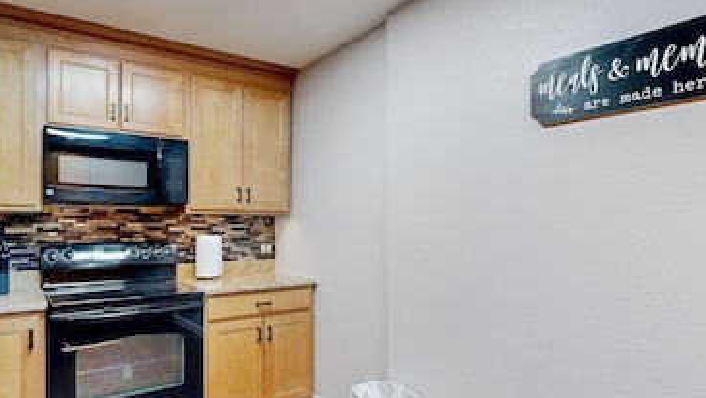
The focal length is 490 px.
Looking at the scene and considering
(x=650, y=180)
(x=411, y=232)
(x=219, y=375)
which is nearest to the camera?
(x=650, y=180)

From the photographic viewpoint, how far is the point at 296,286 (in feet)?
10.5

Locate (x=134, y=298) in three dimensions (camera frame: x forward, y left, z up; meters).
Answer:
(2.54, 1.15, -0.53)

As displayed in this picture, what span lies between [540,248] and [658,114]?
23.4 inches

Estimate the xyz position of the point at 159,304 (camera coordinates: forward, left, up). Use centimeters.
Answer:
(261, 105, -58)

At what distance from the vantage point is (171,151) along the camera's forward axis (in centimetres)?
298

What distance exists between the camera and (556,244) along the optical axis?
5.85ft

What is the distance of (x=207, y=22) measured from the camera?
2704 mm

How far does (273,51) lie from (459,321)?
206cm

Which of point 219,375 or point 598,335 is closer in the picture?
point 598,335

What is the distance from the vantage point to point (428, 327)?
7.53ft

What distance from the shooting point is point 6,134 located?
2506 millimetres

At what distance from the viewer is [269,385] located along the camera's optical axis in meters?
3.06

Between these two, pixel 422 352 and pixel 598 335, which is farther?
pixel 422 352

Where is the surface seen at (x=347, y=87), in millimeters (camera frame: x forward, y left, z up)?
(3064, 37, 684)

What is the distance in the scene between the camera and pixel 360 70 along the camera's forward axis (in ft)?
9.71

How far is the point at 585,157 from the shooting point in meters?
1.72

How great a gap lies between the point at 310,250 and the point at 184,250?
857 mm

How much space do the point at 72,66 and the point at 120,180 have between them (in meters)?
0.66

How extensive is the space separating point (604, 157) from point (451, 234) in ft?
2.43

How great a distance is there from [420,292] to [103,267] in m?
1.88

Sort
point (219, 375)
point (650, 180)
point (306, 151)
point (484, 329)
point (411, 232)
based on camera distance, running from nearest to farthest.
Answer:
1. point (650, 180)
2. point (484, 329)
3. point (411, 232)
4. point (219, 375)
5. point (306, 151)
